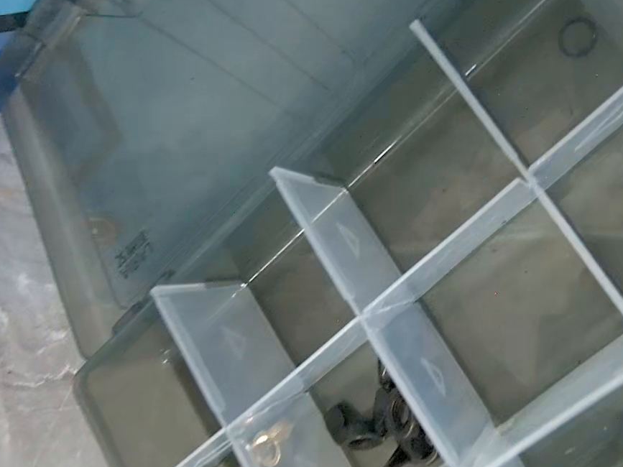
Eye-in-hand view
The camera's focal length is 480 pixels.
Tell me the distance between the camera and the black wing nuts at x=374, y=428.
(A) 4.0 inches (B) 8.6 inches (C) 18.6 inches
B

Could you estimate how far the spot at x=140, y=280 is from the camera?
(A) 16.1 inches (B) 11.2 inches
B

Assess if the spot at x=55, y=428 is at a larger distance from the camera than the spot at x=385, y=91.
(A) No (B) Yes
B

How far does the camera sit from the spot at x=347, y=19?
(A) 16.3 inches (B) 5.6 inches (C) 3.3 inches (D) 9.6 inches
D

